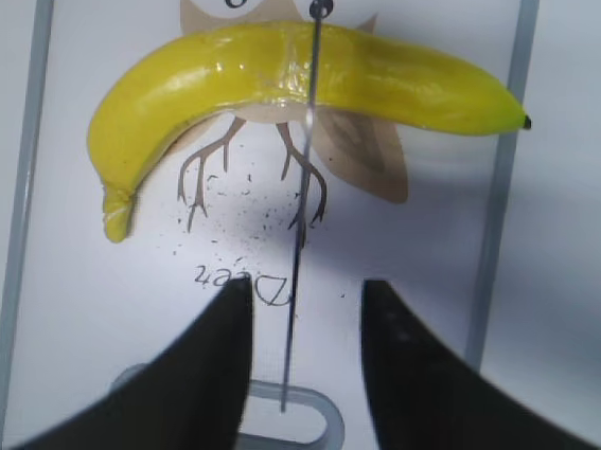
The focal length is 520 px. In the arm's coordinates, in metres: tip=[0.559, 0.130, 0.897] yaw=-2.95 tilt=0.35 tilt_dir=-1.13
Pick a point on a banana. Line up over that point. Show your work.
Banana: pixel (205, 73)
Where the gripper would land: (326, 245)
Gap right in the image ≈ -0.046 m
Gap up in the image ≈ 0.072 m
Image right, in the arm's axes = (cos(yaw), sin(yaw)) = (cos(-2.95), sin(-2.95)) = (-0.982, -0.190)
Image up, in the arm's axes = (-sin(yaw), cos(yaw)) = (0.190, -0.982)
Move = gap right × image right + gap up × image up = -0.046 × (-0.982, -0.190) + 0.072 × (0.190, -0.982) = (0.059, -0.062) m
New position = tip + move = (0.559, 0.130) + (0.059, -0.062) = (0.618, 0.068) m
Length of the move = √(0.059² + (-0.062)²) = 0.086 m
Lined up to begin with (within 0.02 m)? 0.086 ≥ 0.02, so no
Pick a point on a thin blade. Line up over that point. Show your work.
Thin blade: pixel (313, 66)
Where the gripper would land: (326, 245)
Gap right in the image ≈ -0.005 m
Gap up in the image ≈ 0.074 m
Image right, in the arm's axes = (cos(yaw), sin(yaw)) = (cos(-2.95), sin(-2.95)) = (-0.982, -0.190)
Image up, in the arm's axes = (-sin(yaw), cos(yaw)) = (0.190, -0.982)
Move = gap right × image right + gap up × image up = -0.005 × (-0.982, -0.190) + 0.074 × (0.190, -0.982) = (0.019, -0.072) m
New position = tip + move = (0.559, 0.130) + (0.019, -0.072) = (0.578, 0.058) m
Length of the move = √(0.019² + (-0.072)²) = 0.074 m
Lined up to begin with (within 0.02 m)? 0.074 ≥ 0.02, so no
